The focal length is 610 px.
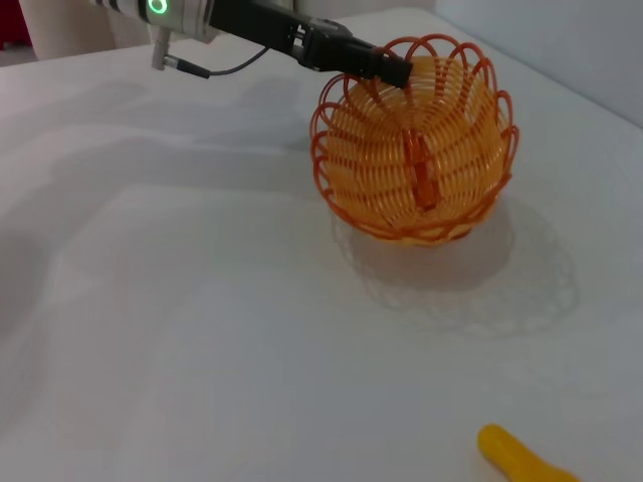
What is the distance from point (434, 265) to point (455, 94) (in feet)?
0.395

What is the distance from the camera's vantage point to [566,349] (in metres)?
0.324

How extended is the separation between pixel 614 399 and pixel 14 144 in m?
0.495

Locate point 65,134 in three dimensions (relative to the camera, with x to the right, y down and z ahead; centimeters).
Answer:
(-23.0, -9.5, 54.0)

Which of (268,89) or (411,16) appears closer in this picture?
(268,89)

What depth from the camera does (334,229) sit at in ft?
1.367

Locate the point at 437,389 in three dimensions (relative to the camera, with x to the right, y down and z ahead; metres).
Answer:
(0.055, 0.073, 0.305)

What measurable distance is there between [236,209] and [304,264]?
0.083 m

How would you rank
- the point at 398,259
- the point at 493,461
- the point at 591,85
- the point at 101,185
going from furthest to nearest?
the point at 591,85
the point at 101,185
the point at 398,259
the point at 493,461

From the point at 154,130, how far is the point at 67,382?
28.7cm

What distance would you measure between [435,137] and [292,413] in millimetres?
214

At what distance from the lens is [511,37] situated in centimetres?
66.7

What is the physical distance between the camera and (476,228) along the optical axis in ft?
1.360

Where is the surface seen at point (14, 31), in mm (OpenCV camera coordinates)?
(-1046, -704, 2047)

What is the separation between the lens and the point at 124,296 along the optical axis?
36.6 cm

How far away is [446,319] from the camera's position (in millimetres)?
344

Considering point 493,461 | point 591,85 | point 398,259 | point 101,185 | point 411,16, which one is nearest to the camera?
point 493,461

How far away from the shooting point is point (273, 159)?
0.497m

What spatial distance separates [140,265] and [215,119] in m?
0.211

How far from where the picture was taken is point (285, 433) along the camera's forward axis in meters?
0.286

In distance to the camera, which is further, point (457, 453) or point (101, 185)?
point (101, 185)

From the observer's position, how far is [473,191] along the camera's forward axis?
0.387m
